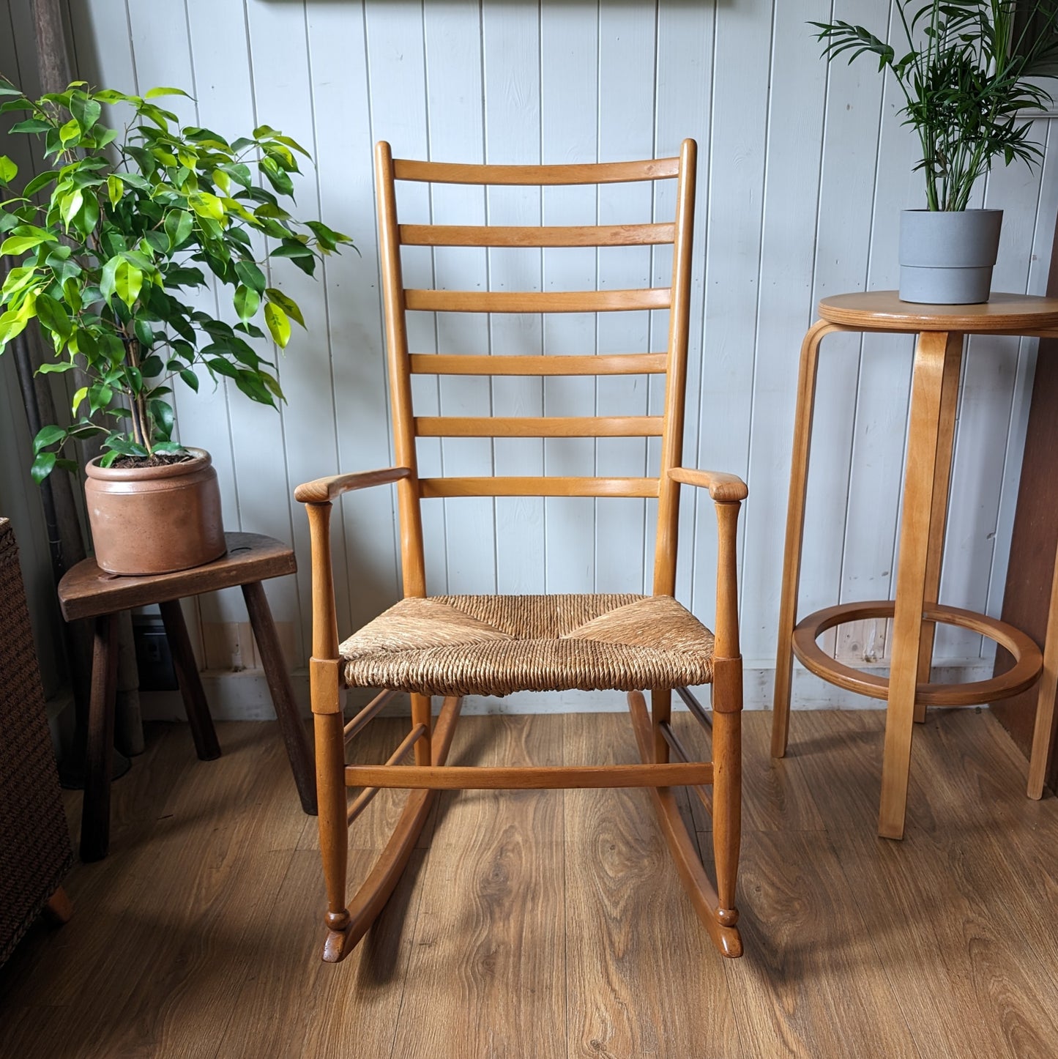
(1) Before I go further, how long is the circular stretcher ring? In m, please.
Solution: 0.35
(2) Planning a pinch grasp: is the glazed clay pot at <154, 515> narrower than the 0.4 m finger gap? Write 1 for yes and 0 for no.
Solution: 1
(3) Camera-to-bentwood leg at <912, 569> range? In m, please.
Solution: 1.97
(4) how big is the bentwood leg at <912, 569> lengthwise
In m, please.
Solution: 0.67
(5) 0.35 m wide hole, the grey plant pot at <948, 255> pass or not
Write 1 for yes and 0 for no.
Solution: 1
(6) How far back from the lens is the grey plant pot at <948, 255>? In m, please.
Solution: 1.93
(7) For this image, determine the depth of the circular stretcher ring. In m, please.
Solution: 2.02
